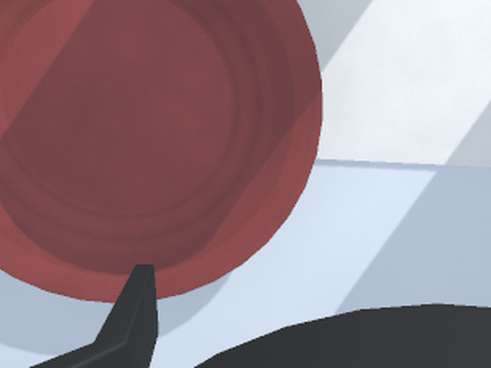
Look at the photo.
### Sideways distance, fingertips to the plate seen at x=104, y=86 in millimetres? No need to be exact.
left by 82 millimetres

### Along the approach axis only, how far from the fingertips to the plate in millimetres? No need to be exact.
around 122 millimetres

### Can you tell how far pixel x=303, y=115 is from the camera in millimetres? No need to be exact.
around 227 millimetres

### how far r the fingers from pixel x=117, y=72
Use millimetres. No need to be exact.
around 147 millimetres

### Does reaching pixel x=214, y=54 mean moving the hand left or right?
left

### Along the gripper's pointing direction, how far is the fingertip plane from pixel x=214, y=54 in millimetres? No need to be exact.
around 124 millimetres

